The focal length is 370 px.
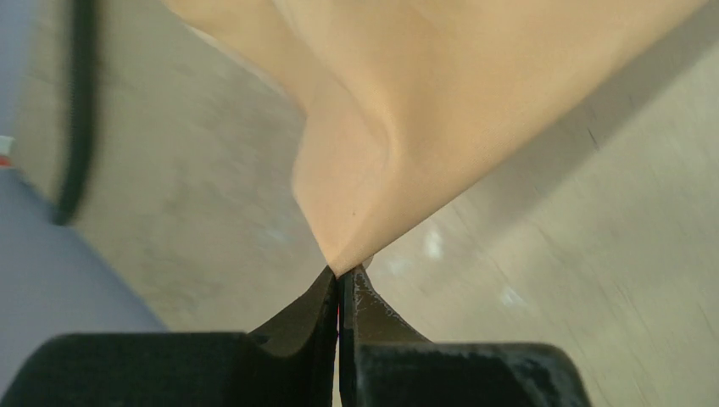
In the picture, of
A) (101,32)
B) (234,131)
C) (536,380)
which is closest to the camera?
(536,380)

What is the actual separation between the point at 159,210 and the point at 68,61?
15.9cm

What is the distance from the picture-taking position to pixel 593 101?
21.9 cm

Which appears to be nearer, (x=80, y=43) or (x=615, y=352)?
(x=615, y=352)

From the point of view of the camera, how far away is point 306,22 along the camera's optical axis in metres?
0.176

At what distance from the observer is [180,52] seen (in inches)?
12.48

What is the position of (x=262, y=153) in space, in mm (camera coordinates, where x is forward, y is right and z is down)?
(316, -89, -47)

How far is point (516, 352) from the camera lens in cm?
3.4

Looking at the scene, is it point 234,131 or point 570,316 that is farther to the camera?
point 234,131

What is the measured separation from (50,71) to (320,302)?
18.21 inches

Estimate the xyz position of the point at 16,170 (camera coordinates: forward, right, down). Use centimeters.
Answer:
(46.2, -44.6, -4.7)

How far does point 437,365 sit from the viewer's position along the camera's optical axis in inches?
1.29

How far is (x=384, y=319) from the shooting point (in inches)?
3.48

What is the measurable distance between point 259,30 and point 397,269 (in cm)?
20.1

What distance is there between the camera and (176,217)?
377 millimetres

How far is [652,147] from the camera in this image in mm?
215

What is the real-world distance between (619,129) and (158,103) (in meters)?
0.374

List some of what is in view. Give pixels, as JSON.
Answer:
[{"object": "napkin", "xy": [424, 102]}]
